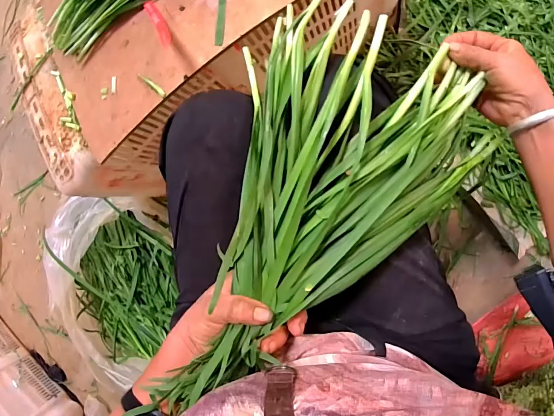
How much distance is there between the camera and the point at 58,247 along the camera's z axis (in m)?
0.750

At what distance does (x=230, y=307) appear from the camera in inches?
11.97

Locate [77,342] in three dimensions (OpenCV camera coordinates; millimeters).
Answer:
(-528, 312, 802)

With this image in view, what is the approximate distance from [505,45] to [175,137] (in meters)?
0.330

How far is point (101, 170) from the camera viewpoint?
0.496m

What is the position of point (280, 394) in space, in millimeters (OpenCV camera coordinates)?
(-3, 124, 229)

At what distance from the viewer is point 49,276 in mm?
748

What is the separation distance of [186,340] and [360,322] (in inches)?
6.77

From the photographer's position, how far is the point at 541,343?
65.5cm

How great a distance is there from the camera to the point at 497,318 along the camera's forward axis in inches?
26.94

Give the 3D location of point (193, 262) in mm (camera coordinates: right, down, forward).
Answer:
(-87, 54, 374)

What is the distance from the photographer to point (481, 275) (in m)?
0.696

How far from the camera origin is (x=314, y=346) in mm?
322

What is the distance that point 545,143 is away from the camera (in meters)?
0.246
